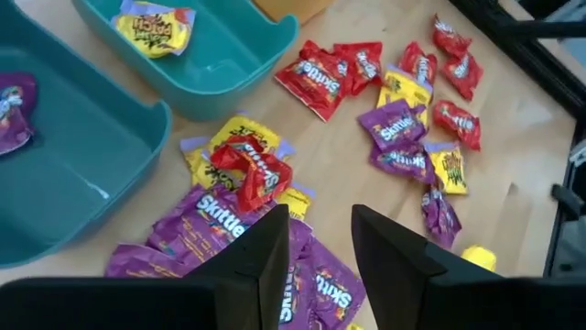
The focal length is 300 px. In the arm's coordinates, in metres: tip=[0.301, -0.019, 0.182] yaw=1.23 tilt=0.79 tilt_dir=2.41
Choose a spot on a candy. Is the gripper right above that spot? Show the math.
Candy: at (452, 117)
Spot straight below the gripper: (233, 257)
Offset right in the picture ≈ 0.292 m
Offset up in the picture ≈ 0.198 m
Picture right, in the arm's axes = (cos(yaw), sin(yaw)) = (cos(1.23), sin(1.23)) = (0.334, 0.942)
Picture up, in the arm's axes = (-sin(yaw), cos(yaw)) = (-0.942, 0.334)
Move = offset right × picture right + offset up × picture up = 0.292 × (0.334, 0.942) + 0.198 × (-0.942, 0.334) = (-0.089, 0.341) m
Goal = tip + move = (0.301, -0.019) + (-0.089, 0.341) = (0.212, 0.322) m
Distance to move = √((-0.089)² + 0.341²) = 0.352 m
Lined up (within 0.02 m)? 0.352 ≥ 0.02, so no
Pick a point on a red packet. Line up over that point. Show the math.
Red packet: at (239, 155)
Spot straight below the gripper: (233, 257)
Offset right in the picture ≈ -0.008 m (as if seen from straight overhead; perspective puts the point's pixel right of the landing spot)
Offset up in the picture ≈ 0.086 m
Picture right, in the arm's axes = (cos(yaw), sin(yaw)) = (cos(1.23), sin(1.23)) = (0.334, 0.942)
Picture up, in the arm's axes = (-sin(yaw), cos(yaw)) = (-0.942, 0.334)
Move = offset right × picture right + offset up × picture up = -0.008 × (0.334, 0.942) + 0.086 × (-0.942, 0.334) = (-0.084, 0.021) m
Goal = tip + move = (0.301, -0.019) + (-0.084, 0.021) = (0.217, 0.002) m
Distance to move = √((-0.084)² + 0.021²) = 0.087 m
Lined up already (within 0.02 m)? 0.087 ≥ 0.02, so no
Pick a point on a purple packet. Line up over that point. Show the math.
Purple packet: at (442, 223)
Spot straight below the gripper: (233, 257)
Offset right in the picture ≈ 0.241 m
Offset up in the picture ≈ 0.044 m
Picture right, in the arm's axes = (cos(yaw), sin(yaw)) = (cos(1.23), sin(1.23)) = (0.334, 0.942)
Picture up, in the arm's axes = (-sin(yaw), cos(yaw)) = (-0.942, 0.334)
Move = offset right × picture right + offset up × picture up = 0.241 × (0.334, 0.942) + 0.044 × (-0.942, 0.334) = (0.039, 0.242) m
Goal = tip + move = (0.301, -0.019) + (0.039, 0.242) = (0.340, 0.223) m
Distance to move = √(0.039² + 0.242²) = 0.245 m
Lined up already (within 0.02 m)? 0.245 ≥ 0.02, so no
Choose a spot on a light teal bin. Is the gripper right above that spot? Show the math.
Light teal bin: at (202, 81)
Spot straight below the gripper: (233, 257)
Offset right in the picture ≈ -0.048 m
Offset up in the picture ≈ 0.180 m
Picture right, in the arm's axes = (cos(yaw), sin(yaw)) = (cos(1.23), sin(1.23)) = (0.334, 0.942)
Picture up, in the arm's axes = (-sin(yaw), cos(yaw)) = (-0.942, 0.334)
Move = offset right × picture right + offset up × picture up = -0.048 × (0.334, 0.942) + 0.180 × (-0.942, 0.334) = (-0.186, 0.015) m
Goal = tip + move = (0.301, -0.019) + (-0.186, 0.015) = (0.115, -0.004) m
Distance to move = √((-0.186)² + 0.015²) = 0.187 m
Lined up (within 0.02 m)? 0.187 ≥ 0.02, so no
